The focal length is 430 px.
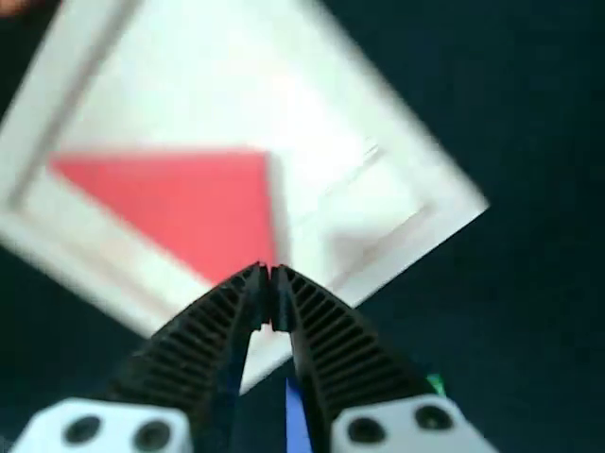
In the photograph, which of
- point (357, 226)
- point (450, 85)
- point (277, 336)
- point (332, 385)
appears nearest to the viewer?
point (332, 385)

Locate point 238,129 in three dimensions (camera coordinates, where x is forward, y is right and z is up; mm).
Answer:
(131, -18, 28)

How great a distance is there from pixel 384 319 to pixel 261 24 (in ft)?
0.373

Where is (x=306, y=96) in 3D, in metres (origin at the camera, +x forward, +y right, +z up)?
(0.126, 0.003, 0.036)

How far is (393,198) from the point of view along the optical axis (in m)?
0.140

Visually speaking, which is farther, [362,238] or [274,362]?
[274,362]

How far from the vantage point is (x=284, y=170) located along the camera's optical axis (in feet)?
0.450

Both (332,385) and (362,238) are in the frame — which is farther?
(362,238)

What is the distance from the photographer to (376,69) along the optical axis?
12.3cm

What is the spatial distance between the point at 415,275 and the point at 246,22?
10.2 cm

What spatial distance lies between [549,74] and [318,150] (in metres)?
0.069

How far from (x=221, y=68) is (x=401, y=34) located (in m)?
0.051

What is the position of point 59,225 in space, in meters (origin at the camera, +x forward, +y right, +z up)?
(0.149, -0.082, -0.002)

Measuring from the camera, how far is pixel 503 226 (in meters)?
0.146

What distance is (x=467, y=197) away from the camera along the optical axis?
140 mm

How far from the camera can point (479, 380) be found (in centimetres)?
18.1

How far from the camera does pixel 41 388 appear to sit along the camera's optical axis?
189mm

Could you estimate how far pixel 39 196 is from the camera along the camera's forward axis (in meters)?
0.143

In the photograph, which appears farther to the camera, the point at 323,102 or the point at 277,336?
the point at 277,336

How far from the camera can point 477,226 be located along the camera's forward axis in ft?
0.481

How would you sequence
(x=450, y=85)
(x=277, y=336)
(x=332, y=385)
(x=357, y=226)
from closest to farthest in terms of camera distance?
(x=332, y=385) → (x=450, y=85) → (x=357, y=226) → (x=277, y=336)

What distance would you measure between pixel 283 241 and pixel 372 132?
0.158 feet

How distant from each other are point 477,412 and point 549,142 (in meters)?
0.124
